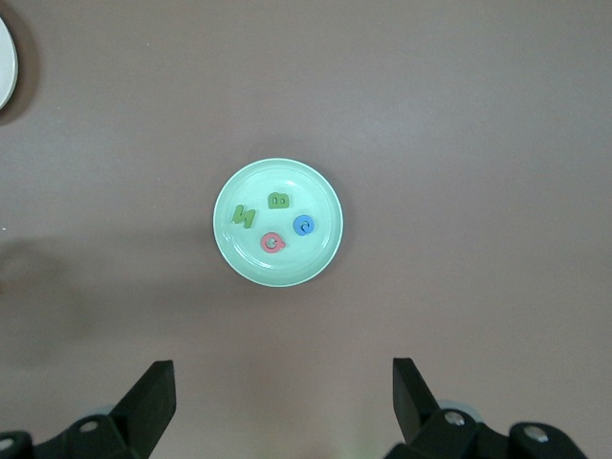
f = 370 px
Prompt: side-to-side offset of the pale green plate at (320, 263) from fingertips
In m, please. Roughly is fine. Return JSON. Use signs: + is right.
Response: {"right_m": 0.03}

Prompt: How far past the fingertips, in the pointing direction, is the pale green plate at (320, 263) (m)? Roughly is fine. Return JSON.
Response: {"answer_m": 0.41}

